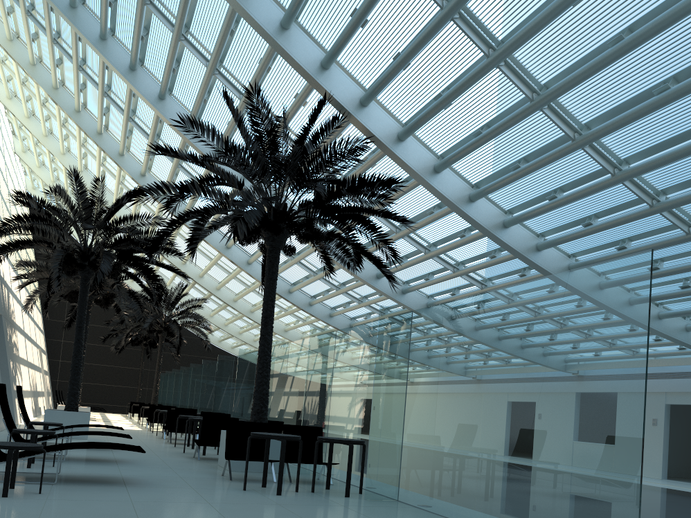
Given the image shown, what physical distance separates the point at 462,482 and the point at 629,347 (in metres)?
2.65

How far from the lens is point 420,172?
1240 cm

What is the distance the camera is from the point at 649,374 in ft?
60.4

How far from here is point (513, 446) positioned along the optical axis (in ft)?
19.4

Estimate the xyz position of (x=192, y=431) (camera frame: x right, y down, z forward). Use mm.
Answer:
(-4158, 4603, 15795)

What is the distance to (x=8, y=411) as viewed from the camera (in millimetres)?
9632

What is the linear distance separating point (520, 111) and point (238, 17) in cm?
617

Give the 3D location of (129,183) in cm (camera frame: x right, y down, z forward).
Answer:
(-871, -297, 2532)

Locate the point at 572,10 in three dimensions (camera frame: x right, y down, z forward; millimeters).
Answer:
(11423, -12251, 33202)

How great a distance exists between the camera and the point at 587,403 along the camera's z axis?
16.9 feet

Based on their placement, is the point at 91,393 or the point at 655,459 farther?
the point at 91,393

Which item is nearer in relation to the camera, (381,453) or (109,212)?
(381,453)

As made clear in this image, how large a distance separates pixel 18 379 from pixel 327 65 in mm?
14993

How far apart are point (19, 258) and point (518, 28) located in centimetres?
2381

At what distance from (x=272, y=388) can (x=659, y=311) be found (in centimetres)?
932

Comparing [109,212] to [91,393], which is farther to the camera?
[91,393]

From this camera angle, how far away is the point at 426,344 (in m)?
7.93

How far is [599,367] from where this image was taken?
5.14 metres

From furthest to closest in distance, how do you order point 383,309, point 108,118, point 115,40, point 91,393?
point 91,393 → point 108,118 → point 115,40 → point 383,309

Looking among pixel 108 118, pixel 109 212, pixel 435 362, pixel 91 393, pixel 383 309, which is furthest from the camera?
pixel 91 393

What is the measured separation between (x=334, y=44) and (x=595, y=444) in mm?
8616

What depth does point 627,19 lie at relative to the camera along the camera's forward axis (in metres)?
29.3

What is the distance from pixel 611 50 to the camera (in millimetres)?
8567
